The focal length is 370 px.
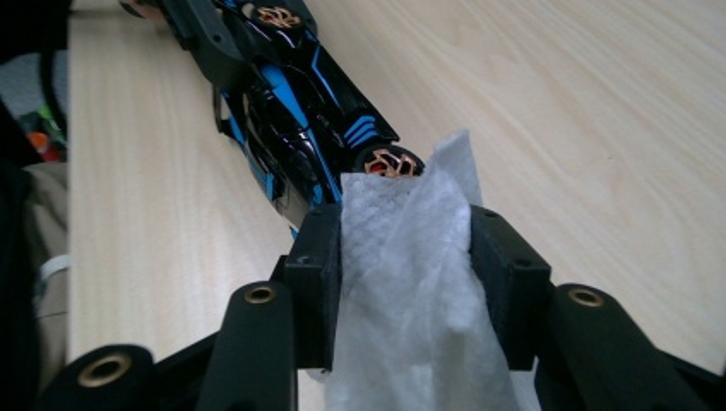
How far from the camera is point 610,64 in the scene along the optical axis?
21.7 cm

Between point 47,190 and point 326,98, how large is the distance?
295mm

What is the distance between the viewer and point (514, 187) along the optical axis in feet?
0.57

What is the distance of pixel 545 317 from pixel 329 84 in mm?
105

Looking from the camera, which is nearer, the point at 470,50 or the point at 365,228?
the point at 365,228

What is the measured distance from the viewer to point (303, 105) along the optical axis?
134 mm

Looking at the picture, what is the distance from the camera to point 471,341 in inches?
2.77

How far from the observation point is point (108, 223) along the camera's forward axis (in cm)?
17.7

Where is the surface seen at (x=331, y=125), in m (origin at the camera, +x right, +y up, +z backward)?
(-0.011, 0.028, -0.131)

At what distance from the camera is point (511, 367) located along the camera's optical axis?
0.228 feet

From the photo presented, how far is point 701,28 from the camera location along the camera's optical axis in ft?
0.75

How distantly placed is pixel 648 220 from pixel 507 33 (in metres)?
0.14

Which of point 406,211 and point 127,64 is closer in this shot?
point 406,211

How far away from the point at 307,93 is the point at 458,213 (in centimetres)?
7.6

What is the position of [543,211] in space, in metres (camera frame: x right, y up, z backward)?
(0.082, -0.003, -0.168)

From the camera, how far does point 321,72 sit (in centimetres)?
13.7

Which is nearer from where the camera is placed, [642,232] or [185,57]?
[642,232]

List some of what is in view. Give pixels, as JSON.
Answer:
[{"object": "bunched white wet wipe", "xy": [411, 283]}]
